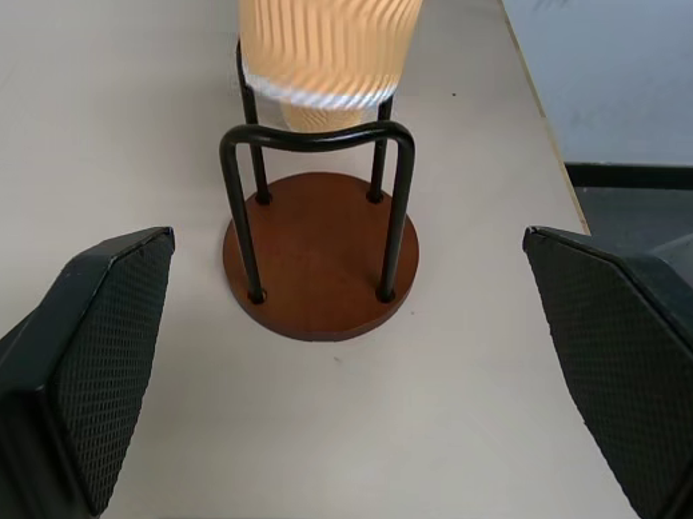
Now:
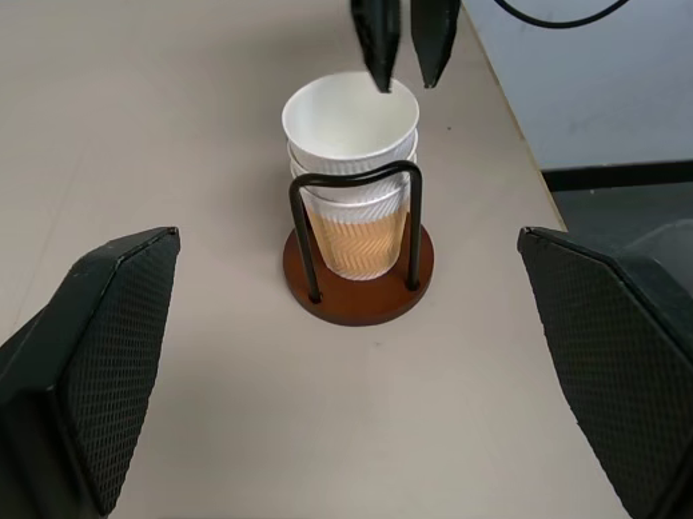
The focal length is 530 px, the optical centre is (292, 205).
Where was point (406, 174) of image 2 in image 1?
[393, 143]
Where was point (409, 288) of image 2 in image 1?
[380, 299]
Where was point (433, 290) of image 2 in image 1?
[412, 302]
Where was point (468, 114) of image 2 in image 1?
[477, 81]
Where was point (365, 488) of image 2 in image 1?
out of view
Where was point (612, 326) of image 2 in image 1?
on the gripper
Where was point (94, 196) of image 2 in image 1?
[3, 137]
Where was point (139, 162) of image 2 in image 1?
[66, 100]
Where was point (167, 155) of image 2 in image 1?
[102, 95]
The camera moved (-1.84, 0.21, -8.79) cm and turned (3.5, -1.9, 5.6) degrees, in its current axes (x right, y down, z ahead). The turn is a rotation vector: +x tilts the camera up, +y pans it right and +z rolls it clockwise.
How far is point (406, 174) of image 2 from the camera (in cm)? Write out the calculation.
In image 1: (393, 143)
Lens distortion: small
Corrected for the turn = (393, 143) rotated by (-3.5, 1.9, -5.6) degrees = (406, 165)
Disparity in y = 165 - 174 = -9 px, too small to triangulate
Depth by eye ≈ 27.6 cm
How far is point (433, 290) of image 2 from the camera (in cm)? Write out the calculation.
In image 1: (412, 302)
Lens distortion: small
Corrected for the turn = (412, 302) rotated by (-3.5, 1.9, -5.6) degrees = (443, 323)
Disparity in y = 323 - 290 = 33 px
Pixels from centre = 323 - 205 = 118 px
Depth = (focal length × move down - pixels from centre × move ahead) / disparity = (530 × 0.21 - 118 × (-8.79)) / 33 = (111.3 - (-1037.22)) / 33 = 1148.52 / 33 = 34.8 cm
